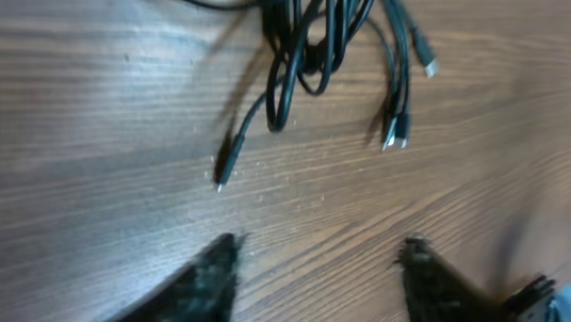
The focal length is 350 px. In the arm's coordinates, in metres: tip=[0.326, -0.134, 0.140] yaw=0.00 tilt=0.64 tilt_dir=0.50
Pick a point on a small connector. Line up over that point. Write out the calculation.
Small connector: pixel (426, 55)
Where the gripper would land: (193, 149)
Offset right in the picture ≈ 0.206 m
Offset up in the picture ≈ 0.066 m
Picture right, in the arm's axes = (cos(yaw), sin(yaw)) = (cos(0.00), sin(0.00)) = (1.000, 0.000)
Picture up, in the arm's axes = (-sin(yaw), cos(yaw)) = (0.000, 1.000)
Move = offset right × picture right + offset up × picture up = 0.206 × (1.000, 0.000) + 0.066 × (0.000, 1.000) = (0.206, 0.066) m
Goal = tip + move = (0.326, -0.134) + (0.206, 0.066) = (0.532, -0.068) m
Distance to move = √(0.206² + 0.066²) = 0.216 m
Lined up already (within 0.02 m)? 0.216 ≥ 0.02, so no
